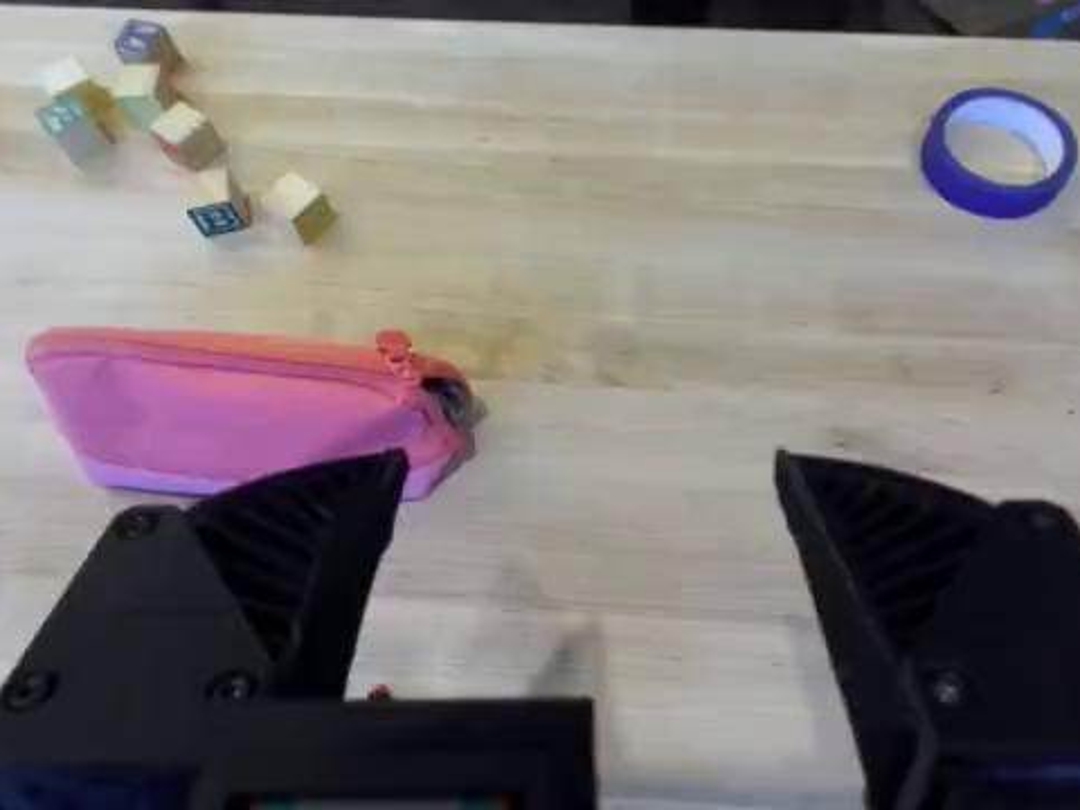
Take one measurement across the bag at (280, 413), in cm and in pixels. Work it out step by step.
Actual size ≈ 22.1 cm
Opposite edges: (54, 412), (470, 415)
Size in the image = sqrt((470 - 54)^2 + (415 - 412)^2) = 416 px
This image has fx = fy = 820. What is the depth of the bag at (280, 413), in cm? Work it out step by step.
Depth = focal length * actual size / size in the image = 820 * 22.1 / 416 = 43.6 cm
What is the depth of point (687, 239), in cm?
55.3
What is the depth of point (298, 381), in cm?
41.7
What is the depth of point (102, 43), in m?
0.646
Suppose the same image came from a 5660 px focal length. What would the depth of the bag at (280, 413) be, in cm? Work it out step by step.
Depth = focal length * actual size / size in the image = 5660 * 22.1 / 416 = 300.7 cm
